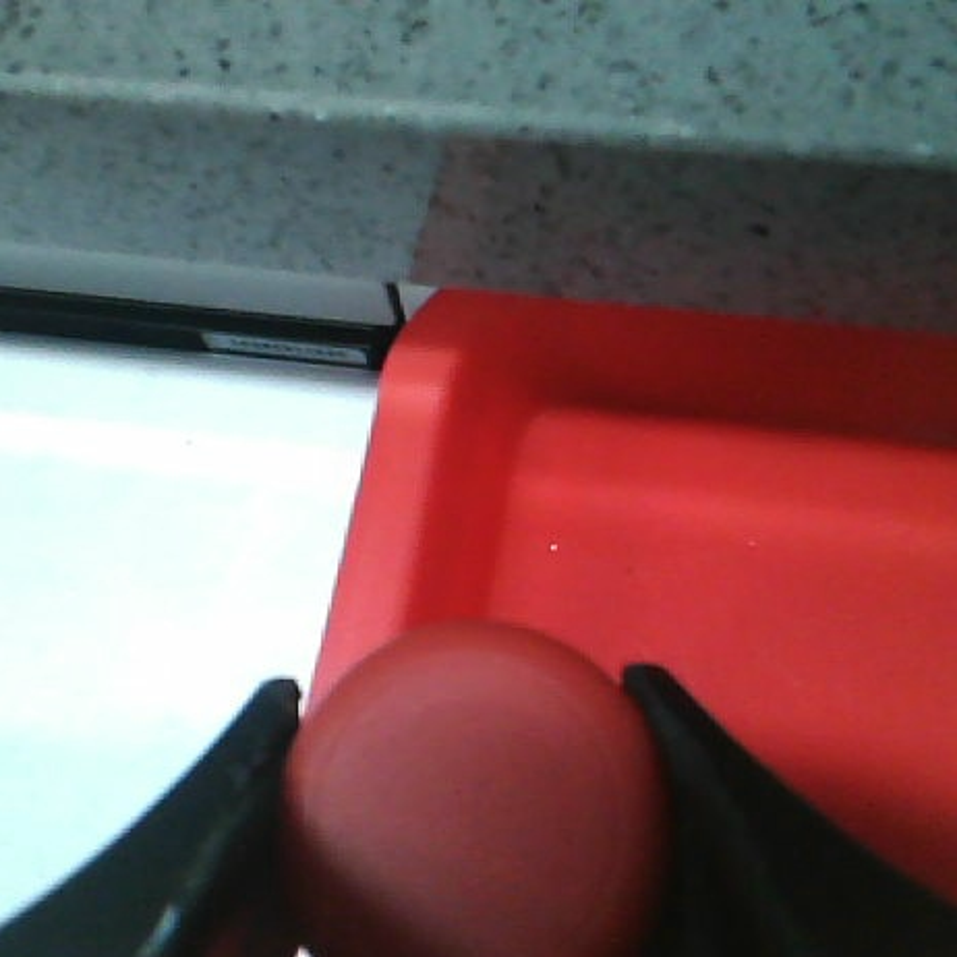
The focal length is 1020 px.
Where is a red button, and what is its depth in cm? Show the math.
Pixel: (471, 810)
Edges: (288, 808), (665, 808)
Size in pixels = 665 − 288 = 377 px
Actual size ≈ 3.3 cm
Depth = focal length × actual size ÷ size in pixels = 1020 × 3.3 ÷ 377 = 8.9 cm
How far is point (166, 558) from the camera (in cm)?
21.4
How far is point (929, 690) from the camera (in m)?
0.185
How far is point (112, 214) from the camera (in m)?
0.169
